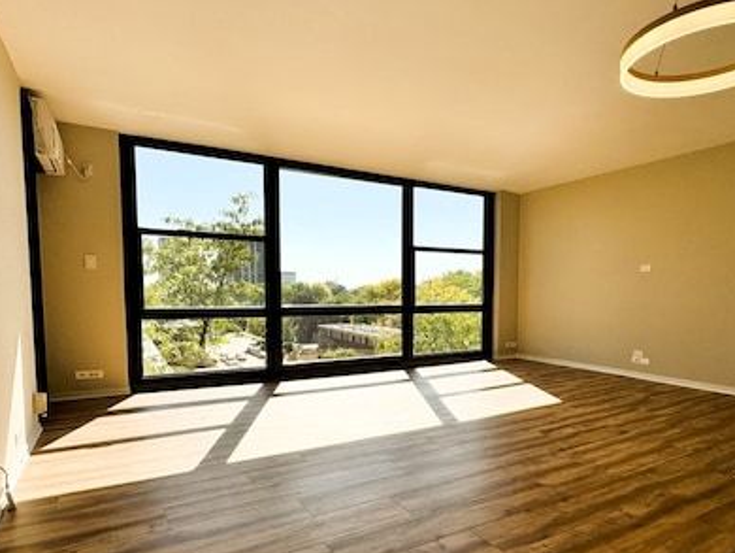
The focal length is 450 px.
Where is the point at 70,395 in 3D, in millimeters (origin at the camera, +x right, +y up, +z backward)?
(-2892, -1217, -4660)

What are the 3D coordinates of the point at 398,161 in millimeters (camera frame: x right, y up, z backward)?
(431, 1355, -5711)

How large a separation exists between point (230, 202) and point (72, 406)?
2.61 meters

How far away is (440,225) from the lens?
677cm

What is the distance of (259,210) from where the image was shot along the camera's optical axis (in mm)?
5622

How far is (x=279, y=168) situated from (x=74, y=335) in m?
2.81

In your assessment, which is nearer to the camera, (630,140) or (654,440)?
(654,440)

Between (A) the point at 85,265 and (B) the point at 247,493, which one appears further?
(A) the point at 85,265

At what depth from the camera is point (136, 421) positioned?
384 centimetres

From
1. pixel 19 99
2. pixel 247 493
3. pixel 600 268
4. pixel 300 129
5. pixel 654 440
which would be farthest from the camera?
pixel 600 268

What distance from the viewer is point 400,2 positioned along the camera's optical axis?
2.70m

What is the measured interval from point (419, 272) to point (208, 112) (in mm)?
3385

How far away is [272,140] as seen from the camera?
5085 mm

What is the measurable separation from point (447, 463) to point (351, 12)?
277 cm

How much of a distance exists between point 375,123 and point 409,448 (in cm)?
300

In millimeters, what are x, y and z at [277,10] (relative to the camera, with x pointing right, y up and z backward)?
(-478, 1480, -2833)

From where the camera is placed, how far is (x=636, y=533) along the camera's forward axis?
6.07ft

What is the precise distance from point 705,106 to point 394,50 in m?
2.81

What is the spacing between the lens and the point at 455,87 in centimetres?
368

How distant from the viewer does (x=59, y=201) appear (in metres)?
4.74

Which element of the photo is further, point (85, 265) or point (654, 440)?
point (85, 265)

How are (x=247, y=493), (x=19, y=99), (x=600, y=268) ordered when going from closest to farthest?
(x=247, y=493)
(x=19, y=99)
(x=600, y=268)

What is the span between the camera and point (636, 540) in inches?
70.5
